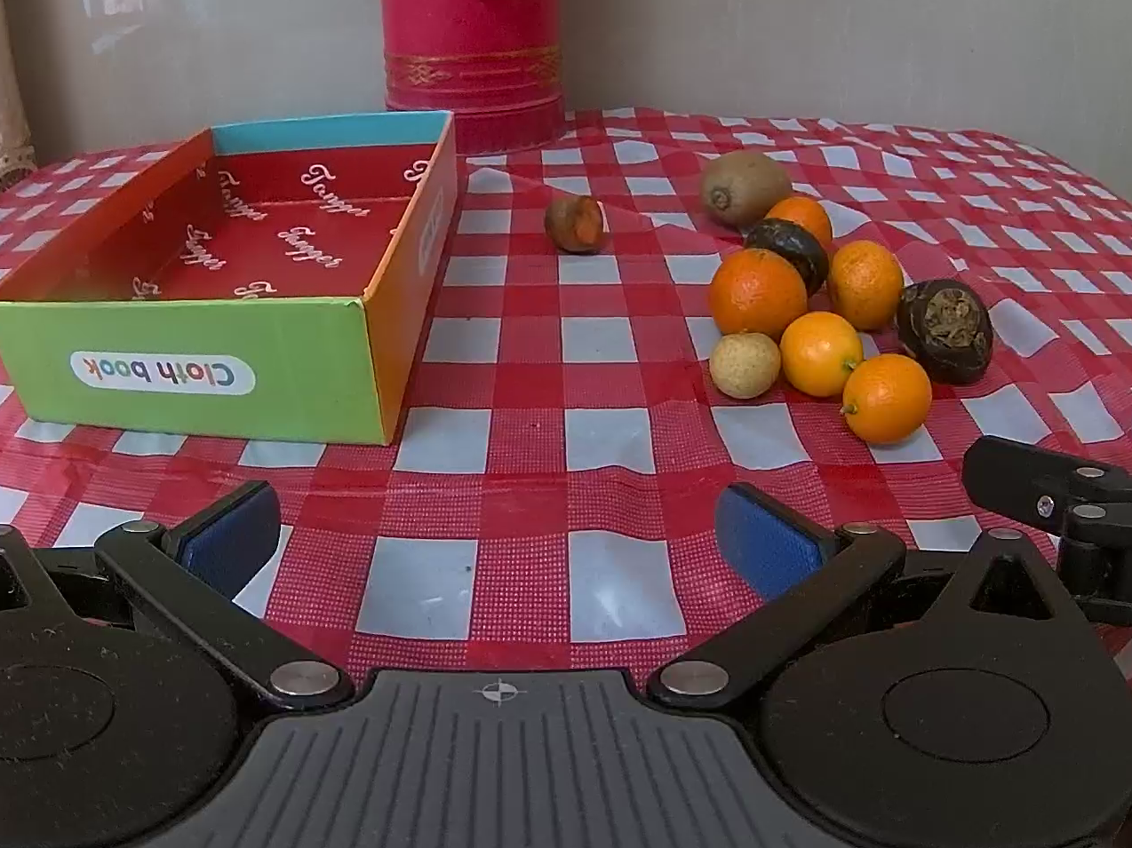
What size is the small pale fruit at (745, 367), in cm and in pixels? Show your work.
Actual size ≈ 2.4 cm
Edge pixels: (745, 334), (745, 400)
Apparent size = 400 − 334 = 66 px
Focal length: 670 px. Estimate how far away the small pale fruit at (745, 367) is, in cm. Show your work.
Distance = focal length × actual size ÷ apparent size = 670 × 2.4 ÷ 66 = 24.4 cm
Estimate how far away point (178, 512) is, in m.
0.194
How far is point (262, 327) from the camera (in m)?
0.195
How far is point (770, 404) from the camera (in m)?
0.231
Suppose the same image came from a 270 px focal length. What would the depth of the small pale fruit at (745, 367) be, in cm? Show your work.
Distance = focal length × actual size ÷ apparent size = 270 × 2.4 ÷ 66 = 9.8 cm
